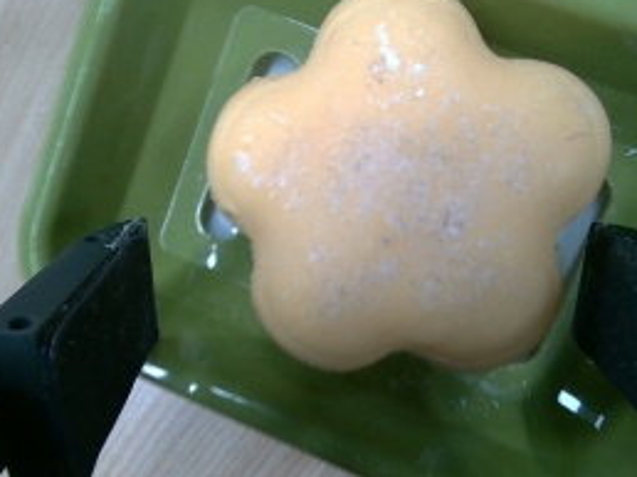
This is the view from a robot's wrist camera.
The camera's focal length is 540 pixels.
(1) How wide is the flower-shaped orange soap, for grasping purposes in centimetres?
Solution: Approx. 5.5 centimeters.
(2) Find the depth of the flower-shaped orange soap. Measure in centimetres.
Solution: Approx. 7.5 centimeters.
